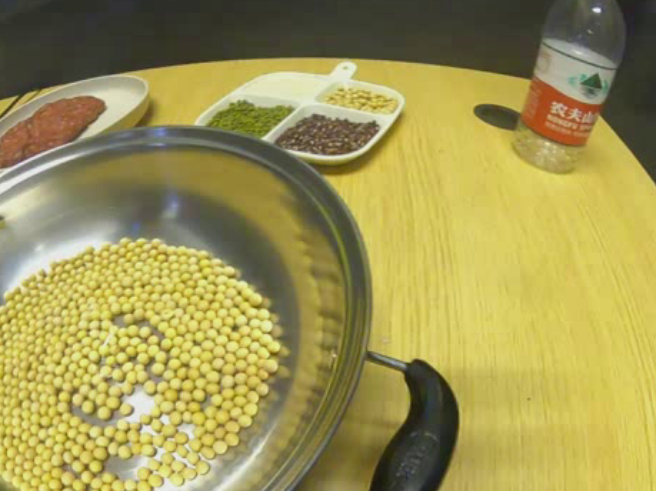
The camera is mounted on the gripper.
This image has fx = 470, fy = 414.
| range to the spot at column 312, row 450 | 11.6 centimetres |
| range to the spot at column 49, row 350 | 20.4 centimetres |
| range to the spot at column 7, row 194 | 23.7 centimetres |
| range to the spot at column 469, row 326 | 24.2 centimetres |
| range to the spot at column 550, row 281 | 26.9 centimetres |
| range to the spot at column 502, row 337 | 23.6 centimetres |
